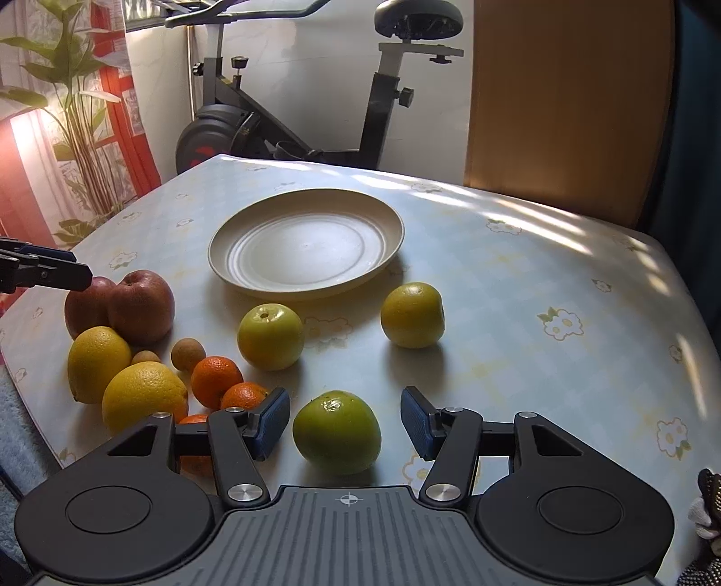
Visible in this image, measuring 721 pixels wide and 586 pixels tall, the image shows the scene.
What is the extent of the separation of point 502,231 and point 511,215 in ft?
0.17

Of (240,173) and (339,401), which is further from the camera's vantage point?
(240,173)

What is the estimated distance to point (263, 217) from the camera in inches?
15.11

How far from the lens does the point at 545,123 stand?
0.37 m

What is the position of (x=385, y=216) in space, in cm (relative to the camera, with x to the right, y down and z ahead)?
(4.2, -10.7, 35.2)

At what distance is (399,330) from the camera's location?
227mm

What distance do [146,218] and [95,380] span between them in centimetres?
35.1

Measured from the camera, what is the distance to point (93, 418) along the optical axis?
21.0 centimetres

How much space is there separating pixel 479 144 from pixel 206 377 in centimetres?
49.3

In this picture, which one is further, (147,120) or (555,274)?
(147,120)

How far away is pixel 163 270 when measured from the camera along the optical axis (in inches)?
13.66

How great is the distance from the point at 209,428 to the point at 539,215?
0.47 metres

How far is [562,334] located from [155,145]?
1439 millimetres

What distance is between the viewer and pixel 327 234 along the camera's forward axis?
0.36m

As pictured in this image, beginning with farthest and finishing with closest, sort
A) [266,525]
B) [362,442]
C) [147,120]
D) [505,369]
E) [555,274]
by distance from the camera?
[147,120]
[555,274]
[505,369]
[362,442]
[266,525]

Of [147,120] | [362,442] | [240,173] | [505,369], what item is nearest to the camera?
[362,442]

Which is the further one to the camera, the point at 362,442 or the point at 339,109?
the point at 339,109

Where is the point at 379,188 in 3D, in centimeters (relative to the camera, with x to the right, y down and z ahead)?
(4.7, -18.2, 45.9)

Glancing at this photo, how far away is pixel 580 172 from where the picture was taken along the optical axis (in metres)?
0.40

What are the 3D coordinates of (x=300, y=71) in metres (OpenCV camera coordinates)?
(-0.170, -0.894, 0.989)

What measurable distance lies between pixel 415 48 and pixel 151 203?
26.61 inches

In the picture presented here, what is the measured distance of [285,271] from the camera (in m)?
0.32

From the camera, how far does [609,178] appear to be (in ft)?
1.22
